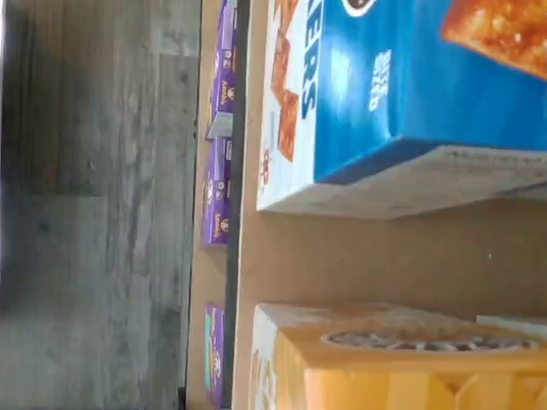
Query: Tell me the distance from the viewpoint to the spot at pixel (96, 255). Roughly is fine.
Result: 101 cm.
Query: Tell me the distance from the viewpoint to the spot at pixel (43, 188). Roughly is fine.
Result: 101 cm.
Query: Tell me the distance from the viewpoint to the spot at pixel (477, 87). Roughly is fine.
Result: 13 cm.
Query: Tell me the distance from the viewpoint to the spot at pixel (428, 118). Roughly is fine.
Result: 13 cm.
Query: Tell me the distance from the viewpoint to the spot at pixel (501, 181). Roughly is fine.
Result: 18 cm.
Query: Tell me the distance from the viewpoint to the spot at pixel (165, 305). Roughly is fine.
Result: 102 cm.
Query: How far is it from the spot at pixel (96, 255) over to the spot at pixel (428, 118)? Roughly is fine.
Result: 95 cm.
